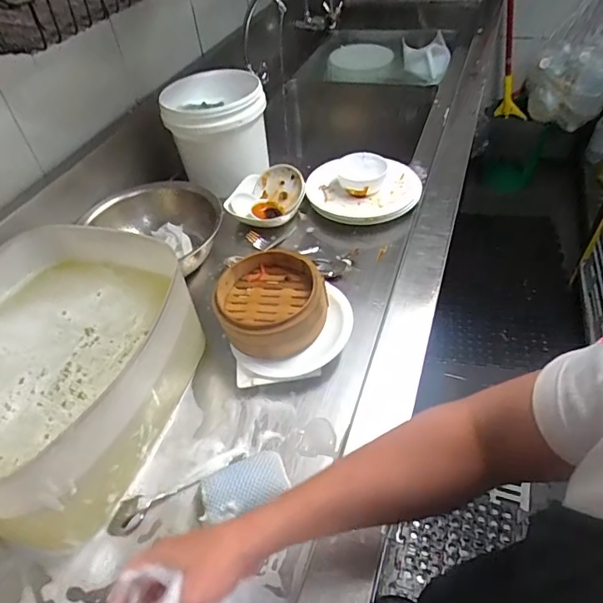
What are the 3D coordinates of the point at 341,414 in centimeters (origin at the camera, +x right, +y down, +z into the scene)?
(5.5, 15.6, 64.3)

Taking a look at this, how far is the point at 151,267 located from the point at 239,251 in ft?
0.919

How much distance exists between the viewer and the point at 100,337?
0.620 meters

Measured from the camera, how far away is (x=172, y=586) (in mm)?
397

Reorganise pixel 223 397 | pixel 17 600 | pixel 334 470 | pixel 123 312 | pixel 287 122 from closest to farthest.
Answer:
pixel 334 470
pixel 17 600
pixel 123 312
pixel 223 397
pixel 287 122

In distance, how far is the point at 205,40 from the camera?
1.117 meters

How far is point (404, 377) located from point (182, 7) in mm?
948

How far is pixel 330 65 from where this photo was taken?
1.683 metres

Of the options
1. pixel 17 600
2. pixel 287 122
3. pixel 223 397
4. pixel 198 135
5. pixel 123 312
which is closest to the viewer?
pixel 17 600

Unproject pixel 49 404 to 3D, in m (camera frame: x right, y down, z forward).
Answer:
(-0.301, 0.123, 0.555)

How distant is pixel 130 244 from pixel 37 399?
0.240 metres

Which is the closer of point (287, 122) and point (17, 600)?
point (17, 600)

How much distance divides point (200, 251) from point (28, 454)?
0.434 metres

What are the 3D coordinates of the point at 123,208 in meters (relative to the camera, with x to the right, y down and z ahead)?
(-0.343, -0.179, 0.898)

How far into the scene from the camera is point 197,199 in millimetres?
901

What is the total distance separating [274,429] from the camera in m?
0.636

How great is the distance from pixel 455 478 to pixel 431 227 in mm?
559

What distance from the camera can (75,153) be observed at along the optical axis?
0.918 metres

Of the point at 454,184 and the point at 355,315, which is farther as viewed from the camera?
the point at 454,184

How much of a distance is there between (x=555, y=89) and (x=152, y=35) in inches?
86.35

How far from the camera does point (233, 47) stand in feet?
3.770

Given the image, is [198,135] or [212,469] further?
[198,135]

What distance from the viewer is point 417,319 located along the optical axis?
764 mm
